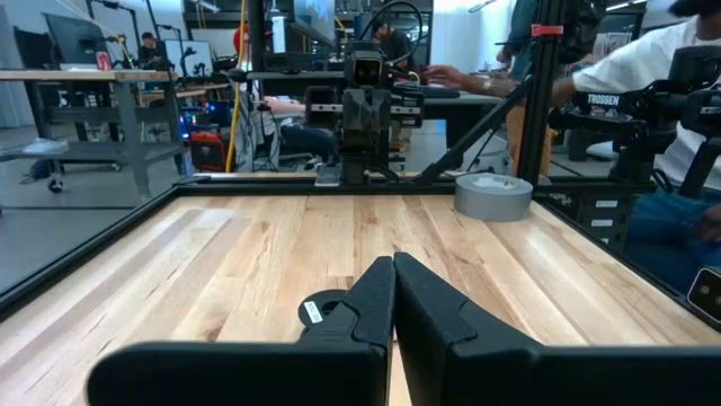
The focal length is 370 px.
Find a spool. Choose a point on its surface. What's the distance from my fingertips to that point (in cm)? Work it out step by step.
Where the fingertips would meet: at (397, 270), depth: about 11.0 cm
Spool: at (491, 199), depth: about 58.4 cm
Forward = object depth - fingertip depth = 58.4 - 11.0 = 47.4 cm
Right of the fingertips: about 19.5 cm
Down from the fingertips: about -3.1 cm
Distance = sqrt(forward^2 + right^2 + down^2) = sqrt(47.4^2 + 19.5^2 + (-3.1)^2) = 51.3 cm
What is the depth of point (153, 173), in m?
2.990
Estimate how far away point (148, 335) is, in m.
0.333
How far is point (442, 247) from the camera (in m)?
0.492
